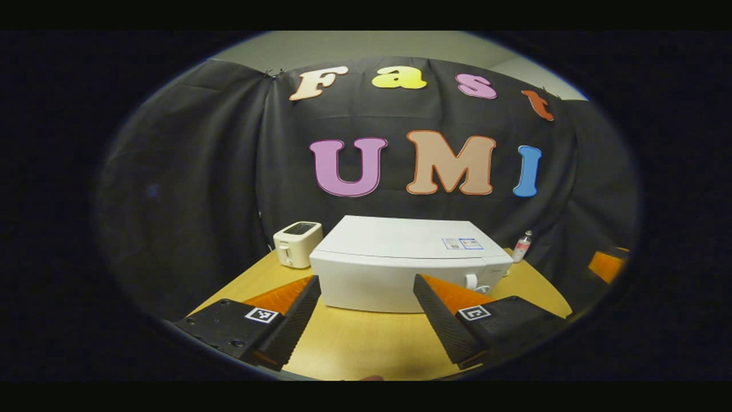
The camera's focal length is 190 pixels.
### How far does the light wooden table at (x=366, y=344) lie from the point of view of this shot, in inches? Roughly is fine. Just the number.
10

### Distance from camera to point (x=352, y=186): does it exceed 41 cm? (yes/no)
yes

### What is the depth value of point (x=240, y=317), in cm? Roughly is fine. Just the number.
6

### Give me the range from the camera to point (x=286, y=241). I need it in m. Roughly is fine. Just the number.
0.51

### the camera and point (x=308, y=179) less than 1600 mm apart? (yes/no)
yes

